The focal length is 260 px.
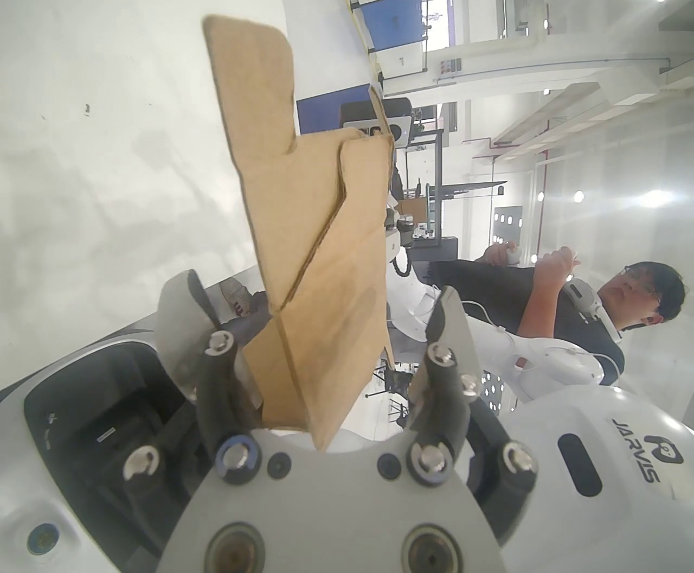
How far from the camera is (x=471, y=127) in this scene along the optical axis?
6.182 m

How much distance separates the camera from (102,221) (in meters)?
0.243

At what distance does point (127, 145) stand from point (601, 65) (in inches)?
282.30

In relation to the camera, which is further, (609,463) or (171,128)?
(171,128)

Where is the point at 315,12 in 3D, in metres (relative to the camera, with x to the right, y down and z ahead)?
(-0.223, -2.833, 2.510)

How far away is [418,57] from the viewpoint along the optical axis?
4.683 m

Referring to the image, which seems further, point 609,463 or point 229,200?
point 229,200

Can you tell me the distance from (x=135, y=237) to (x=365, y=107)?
273 millimetres

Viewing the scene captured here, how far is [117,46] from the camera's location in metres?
0.244

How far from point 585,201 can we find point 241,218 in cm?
741.1

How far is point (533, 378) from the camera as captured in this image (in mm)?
449

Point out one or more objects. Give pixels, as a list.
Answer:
- carton [325,243]

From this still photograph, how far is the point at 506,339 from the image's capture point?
485 millimetres

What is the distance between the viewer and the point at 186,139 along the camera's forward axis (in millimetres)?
337

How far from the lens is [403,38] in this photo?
4.181m

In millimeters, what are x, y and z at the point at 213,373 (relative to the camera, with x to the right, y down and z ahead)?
(-36, 25, 74)

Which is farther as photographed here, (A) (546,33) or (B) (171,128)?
(A) (546,33)

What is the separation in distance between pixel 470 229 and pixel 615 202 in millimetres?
2633
